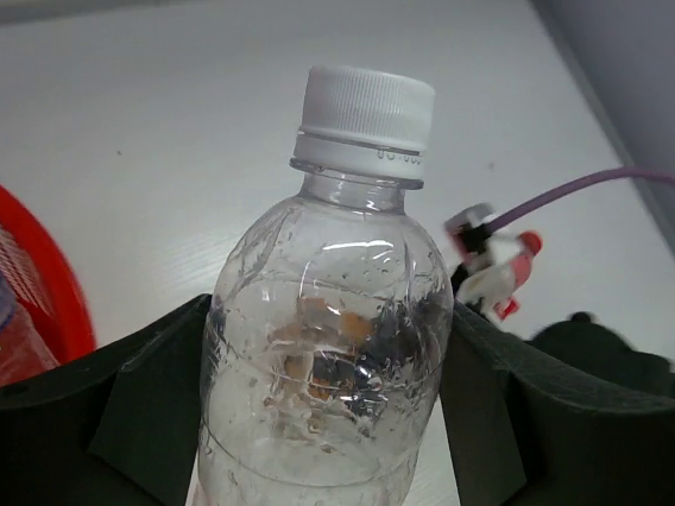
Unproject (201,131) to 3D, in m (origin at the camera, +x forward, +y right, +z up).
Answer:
(0.497, -0.146, 0.130)

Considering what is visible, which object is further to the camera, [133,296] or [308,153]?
[133,296]

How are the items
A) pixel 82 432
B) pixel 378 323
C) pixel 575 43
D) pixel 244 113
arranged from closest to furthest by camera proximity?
pixel 82 432 < pixel 378 323 < pixel 244 113 < pixel 575 43

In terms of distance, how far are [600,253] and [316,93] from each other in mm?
649

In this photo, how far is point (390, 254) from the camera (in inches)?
4.17

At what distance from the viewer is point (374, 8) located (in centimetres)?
63.8

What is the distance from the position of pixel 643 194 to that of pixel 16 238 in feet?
2.590

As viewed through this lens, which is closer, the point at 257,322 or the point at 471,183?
the point at 257,322

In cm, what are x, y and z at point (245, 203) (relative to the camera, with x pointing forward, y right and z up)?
(48.8, -9.6, 5.2)

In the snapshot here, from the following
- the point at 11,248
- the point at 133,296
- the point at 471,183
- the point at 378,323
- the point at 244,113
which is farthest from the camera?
the point at 471,183

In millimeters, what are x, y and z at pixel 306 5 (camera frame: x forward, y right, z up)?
(601, -41, 322)

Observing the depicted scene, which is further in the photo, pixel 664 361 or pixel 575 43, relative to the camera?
pixel 575 43

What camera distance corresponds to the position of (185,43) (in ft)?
1.724

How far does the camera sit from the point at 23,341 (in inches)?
10.10

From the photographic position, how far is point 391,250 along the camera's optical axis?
106 mm

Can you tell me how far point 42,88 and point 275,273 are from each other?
1.573 ft

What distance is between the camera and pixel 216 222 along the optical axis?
0.472 metres

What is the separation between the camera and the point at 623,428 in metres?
0.049

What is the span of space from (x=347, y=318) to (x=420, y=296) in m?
0.019

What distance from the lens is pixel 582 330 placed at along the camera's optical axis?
0.249m

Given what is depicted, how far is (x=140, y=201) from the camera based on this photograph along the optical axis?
0.454m

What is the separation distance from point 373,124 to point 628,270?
67.9 centimetres

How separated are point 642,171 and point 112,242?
710mm
